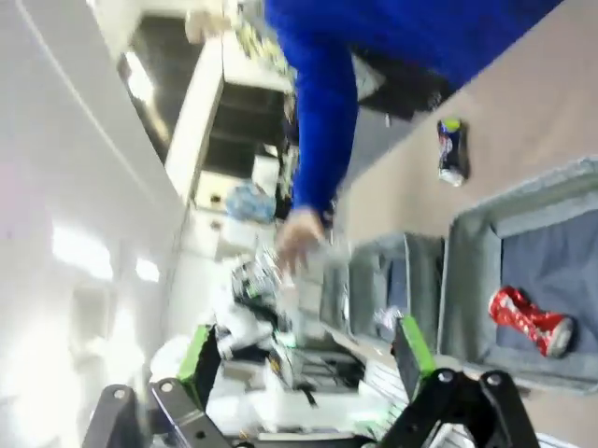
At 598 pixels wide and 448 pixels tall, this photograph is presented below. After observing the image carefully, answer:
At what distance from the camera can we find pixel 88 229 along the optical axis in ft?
8.572

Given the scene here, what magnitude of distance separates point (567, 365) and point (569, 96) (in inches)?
13.69

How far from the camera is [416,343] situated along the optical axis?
116 mm

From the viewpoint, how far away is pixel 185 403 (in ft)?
0.293

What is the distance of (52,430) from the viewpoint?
6.229 feet

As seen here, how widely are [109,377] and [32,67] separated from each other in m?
3.362

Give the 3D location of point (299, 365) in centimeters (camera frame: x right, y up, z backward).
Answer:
(0.0, -98.8, -232.6)

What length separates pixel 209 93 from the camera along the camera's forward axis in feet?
20.248

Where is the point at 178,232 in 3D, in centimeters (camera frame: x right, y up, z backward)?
(-225.1, -5.2, -602.3)

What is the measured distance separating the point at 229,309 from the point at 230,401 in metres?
0.315

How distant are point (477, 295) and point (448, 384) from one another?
43.4 centimetres

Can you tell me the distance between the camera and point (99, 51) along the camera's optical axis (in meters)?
2.092

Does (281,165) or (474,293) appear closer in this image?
(474,293)

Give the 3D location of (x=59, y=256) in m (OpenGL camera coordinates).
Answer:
(-1.893, -0.206, -2.181)

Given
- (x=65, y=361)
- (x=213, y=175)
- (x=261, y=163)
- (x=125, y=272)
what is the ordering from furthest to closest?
(x=213, y=175)
(x=261, y=163)
(x=125, y=272)
(x=65, y=361)

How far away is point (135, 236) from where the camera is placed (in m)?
3.897

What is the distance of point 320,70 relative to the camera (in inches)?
24.81

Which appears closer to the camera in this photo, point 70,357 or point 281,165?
point 70,357

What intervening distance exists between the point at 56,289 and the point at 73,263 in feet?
1.021

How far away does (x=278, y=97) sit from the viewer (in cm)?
699.6

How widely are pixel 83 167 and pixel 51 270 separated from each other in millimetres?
880

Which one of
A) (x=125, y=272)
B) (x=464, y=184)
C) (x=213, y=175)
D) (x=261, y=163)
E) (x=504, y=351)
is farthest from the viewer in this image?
(x=213, y=175)

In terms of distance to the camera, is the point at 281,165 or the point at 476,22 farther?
the point at 281,165
